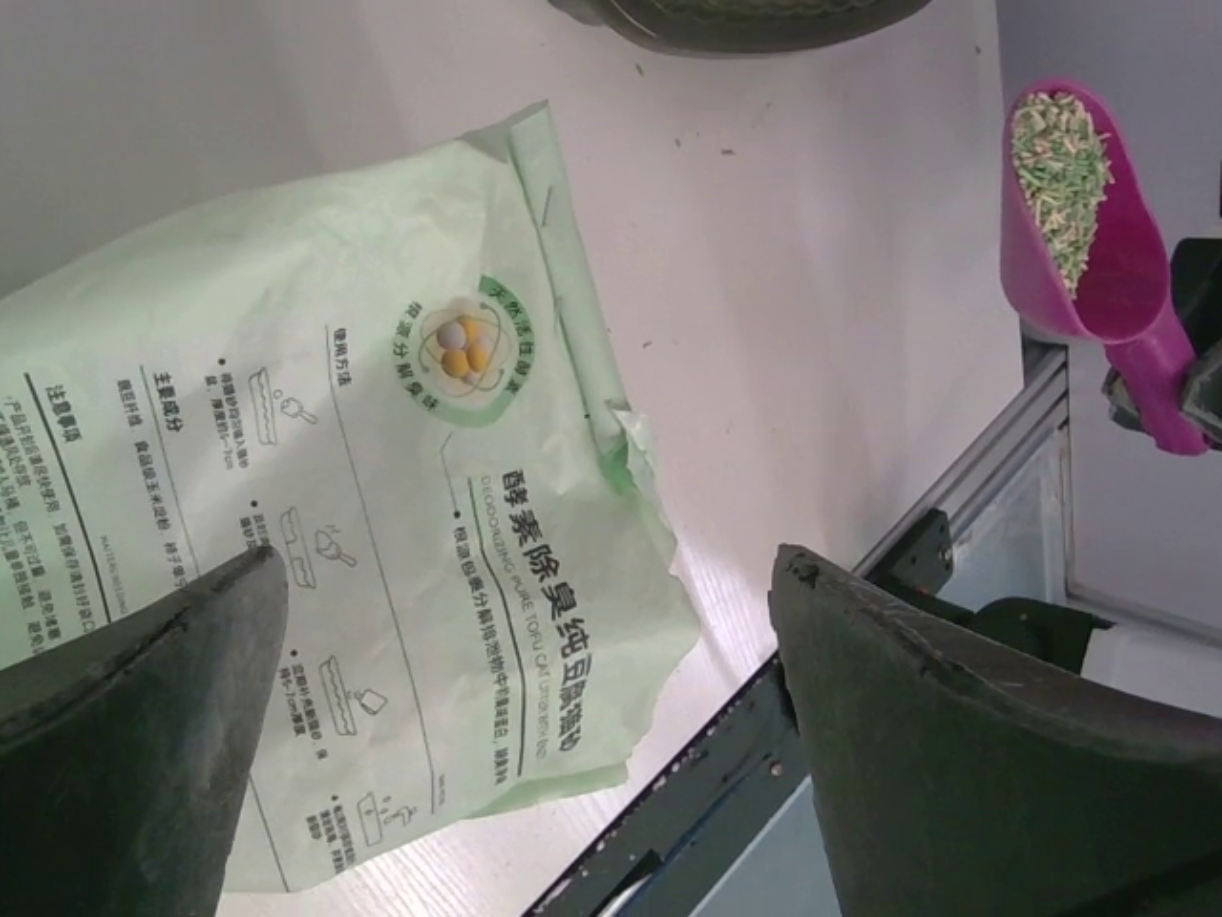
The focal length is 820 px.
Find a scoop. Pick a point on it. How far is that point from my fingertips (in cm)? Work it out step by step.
Where the fingertips would meet: at (526, 560), depth ≈ 14.9 cm
Scoop: at (1117, 314), depth ≈ 32.8 cm
Forward = object depth − fingertip depth = 32.8 − 14.9 = 17.9 cm
Right of the fingertips ≈ 23.7 cm
Down from the fingertips ≈ -7.7 cm
Straight-line distance = √(forward² + right² + down²) = √(17.9² + 23.7² + (-7.7)²) = 30.7 cm
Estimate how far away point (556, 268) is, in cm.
26.4
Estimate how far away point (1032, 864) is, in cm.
7.1
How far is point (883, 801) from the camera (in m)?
0.101
